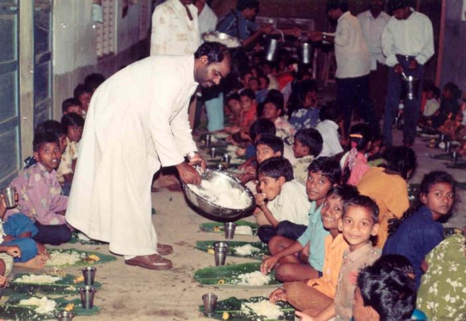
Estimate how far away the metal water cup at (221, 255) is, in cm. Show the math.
Edge pixels: (220, 241), (222, 265)
Real size ≈ 19.6 cm
Apparent size = sqrt((222 - 220)^2 + (265 - 241)^2) = 24 px
Focal length ≈ 700 px
Depth = focal length * real size / apparent size = 700 * 19.6 / 24 = 571.7 cm
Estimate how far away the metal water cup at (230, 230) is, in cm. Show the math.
Edge pixels: (230, 221), (230, 239)
Real size ≈ 16.1 cm
Apparent size = 239 - 221 = 18 px
Depth = focal length * real size / apparent size = 700 * 16.1 / 18 = 626.1 cm
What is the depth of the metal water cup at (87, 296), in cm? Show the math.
Edge pixels: (88, 285), (88, 309)
Real size ≈ 15.9 cm
Apparent size = 309 - 285 = 24 px
Depth = focal length * real size / apparent size = 700 * 15.9 / 24 = 463.8 cm
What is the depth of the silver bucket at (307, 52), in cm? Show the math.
Edge pixels: (306, 41), (306, 64)
Real size ≈ 40.2 cm
Apparent size = 64 - 41 = 23 px
Depth = focal length * real size / apparent size = 700 * 40.2 / 23 = 1223.5 cm
